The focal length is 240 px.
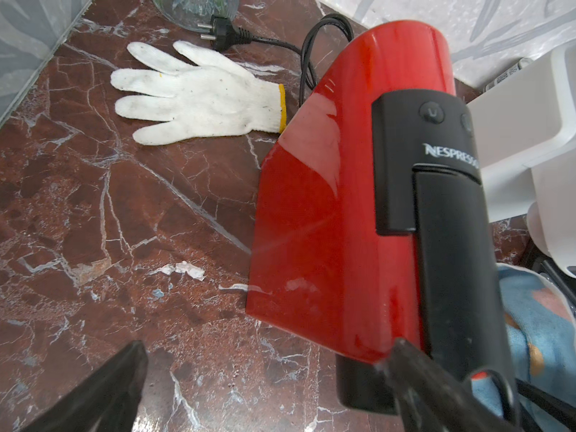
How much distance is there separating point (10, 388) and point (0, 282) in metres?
0.084

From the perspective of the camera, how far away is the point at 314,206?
0.171m

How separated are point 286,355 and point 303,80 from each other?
12.68 inches

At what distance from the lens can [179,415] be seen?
22.0 cm

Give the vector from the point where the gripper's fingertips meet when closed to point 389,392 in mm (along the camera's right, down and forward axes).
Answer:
(51, 21, 13)

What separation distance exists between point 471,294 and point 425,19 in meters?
0.543

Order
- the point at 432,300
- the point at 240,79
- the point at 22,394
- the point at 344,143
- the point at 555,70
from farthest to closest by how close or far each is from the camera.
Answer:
the point at 240,79, the point at 555,70, the point at 22,394, the point at 344,143, the point at 432,300

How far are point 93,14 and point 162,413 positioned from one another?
0.429 metres

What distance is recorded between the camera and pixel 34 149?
8.84 inches

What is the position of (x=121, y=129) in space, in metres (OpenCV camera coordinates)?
(-0.190, -0.093, 0.259)

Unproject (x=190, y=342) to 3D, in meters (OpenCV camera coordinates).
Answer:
(-0.099, 0.119, 0.237)

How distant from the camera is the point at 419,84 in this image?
0.139m

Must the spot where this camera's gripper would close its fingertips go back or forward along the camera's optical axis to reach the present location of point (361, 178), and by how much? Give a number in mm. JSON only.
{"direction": "forward", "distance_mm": 38}

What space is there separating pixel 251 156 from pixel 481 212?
9.64 inches

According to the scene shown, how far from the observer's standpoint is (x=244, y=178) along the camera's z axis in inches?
11.77

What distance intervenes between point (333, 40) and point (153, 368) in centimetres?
50.0

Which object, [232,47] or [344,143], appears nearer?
[344,143]

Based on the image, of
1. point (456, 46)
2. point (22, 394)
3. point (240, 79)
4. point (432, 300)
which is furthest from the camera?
point (456, 46)

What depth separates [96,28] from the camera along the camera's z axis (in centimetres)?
27.6

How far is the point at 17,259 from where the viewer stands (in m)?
0.201

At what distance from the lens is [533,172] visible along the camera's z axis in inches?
9.00

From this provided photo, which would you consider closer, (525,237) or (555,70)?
(555,70)

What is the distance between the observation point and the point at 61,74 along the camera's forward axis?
0.250m

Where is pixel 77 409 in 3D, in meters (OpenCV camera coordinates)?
(-0.055, 0.048, 0.059)

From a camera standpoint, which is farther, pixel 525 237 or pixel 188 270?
pixel 525 237

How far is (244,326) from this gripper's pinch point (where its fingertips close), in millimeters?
179

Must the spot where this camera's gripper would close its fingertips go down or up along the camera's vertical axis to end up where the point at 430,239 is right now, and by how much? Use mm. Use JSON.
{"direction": "up", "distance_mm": 41}
